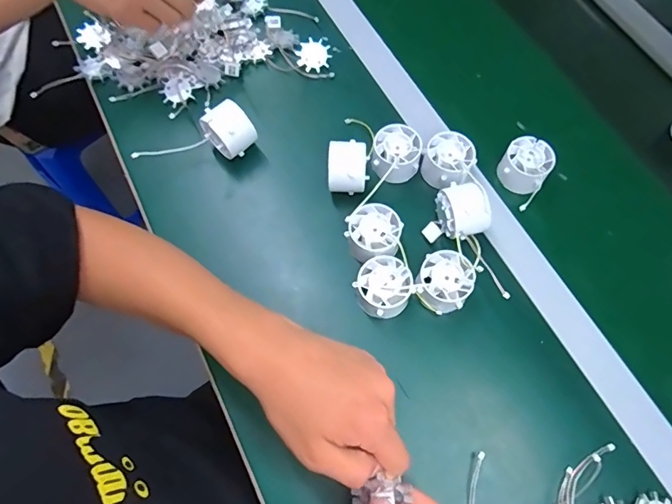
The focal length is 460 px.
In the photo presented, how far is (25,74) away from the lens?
70.8 cm

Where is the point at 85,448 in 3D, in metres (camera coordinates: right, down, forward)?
(-0.136, 0.107, 0.260)

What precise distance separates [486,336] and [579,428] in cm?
10.8

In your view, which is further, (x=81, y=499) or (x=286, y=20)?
(x=286, y=20)

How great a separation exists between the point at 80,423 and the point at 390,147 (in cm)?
35.1

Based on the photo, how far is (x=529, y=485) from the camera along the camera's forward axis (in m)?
0.376

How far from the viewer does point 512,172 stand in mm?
473

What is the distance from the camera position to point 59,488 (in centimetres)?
23.0

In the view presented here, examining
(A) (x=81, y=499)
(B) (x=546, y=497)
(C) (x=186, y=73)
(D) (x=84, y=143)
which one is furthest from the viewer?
(D) (x=84, y=143)

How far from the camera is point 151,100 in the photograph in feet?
1.753

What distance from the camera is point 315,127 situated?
521mm

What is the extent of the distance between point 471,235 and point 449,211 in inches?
1.54

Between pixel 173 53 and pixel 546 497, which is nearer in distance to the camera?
pixel 546 497

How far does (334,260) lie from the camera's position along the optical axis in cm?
45.9

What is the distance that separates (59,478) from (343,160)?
0.324 m

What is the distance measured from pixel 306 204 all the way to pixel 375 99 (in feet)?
0.508

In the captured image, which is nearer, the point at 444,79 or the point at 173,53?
the point at 173,53

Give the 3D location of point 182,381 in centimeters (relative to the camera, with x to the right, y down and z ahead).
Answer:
(-17.9, 15.2, 55.3)

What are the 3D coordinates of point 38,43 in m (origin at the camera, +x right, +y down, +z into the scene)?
(-0.419, -0.296, 0.679)

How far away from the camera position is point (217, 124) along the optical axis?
470 mm

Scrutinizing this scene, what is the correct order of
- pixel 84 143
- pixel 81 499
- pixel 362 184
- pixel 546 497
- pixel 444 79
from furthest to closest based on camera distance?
pixel 84 143, pixel 444 79, pixel 362 184, pixel 546 497, pixel 81 499

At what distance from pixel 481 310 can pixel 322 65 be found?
1.100 ft

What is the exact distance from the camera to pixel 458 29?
748 mm
